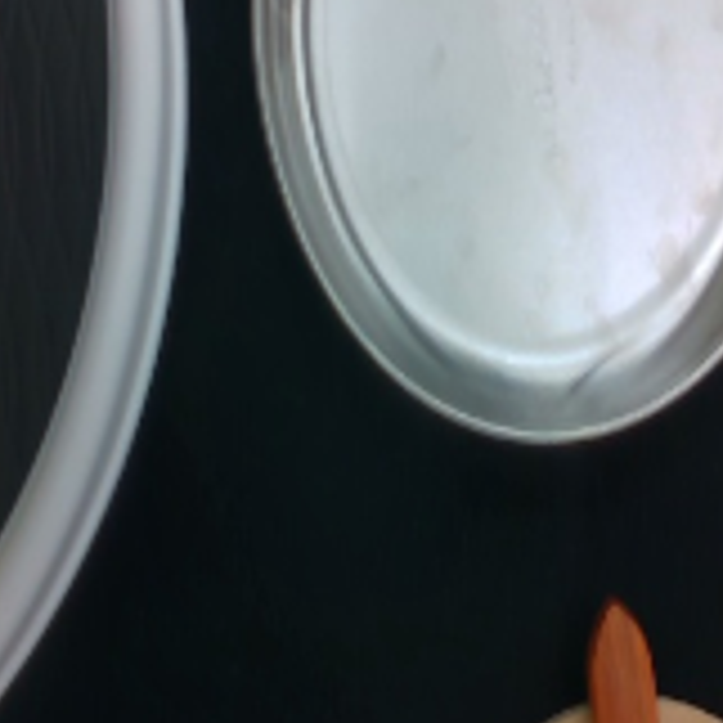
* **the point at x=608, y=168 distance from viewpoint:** 0.32 meters
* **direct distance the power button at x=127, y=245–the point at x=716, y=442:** Power button not found
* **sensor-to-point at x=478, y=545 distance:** 0.32 meters
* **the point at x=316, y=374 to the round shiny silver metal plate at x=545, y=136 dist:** 0.08 meters
